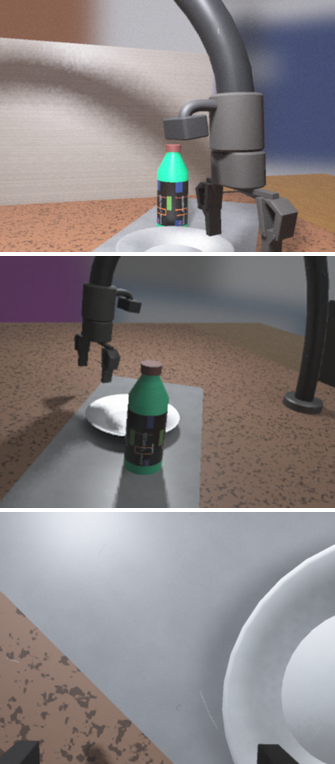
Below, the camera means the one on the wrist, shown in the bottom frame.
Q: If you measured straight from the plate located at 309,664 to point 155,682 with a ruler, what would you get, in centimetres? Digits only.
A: 9.0
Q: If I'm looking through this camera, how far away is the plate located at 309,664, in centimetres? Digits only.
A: 18.9
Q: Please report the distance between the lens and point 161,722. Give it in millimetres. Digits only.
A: 196
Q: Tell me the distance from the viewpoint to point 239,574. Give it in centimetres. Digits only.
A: 18.5
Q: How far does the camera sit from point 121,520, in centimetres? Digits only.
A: 17.9
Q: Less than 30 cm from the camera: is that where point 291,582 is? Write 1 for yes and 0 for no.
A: 1
